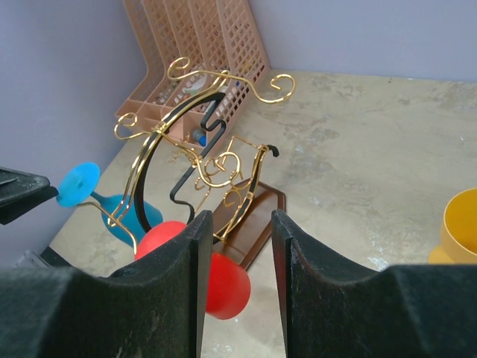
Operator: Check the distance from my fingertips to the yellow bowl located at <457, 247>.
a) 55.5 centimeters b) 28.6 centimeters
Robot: b) 28.6 centimeters
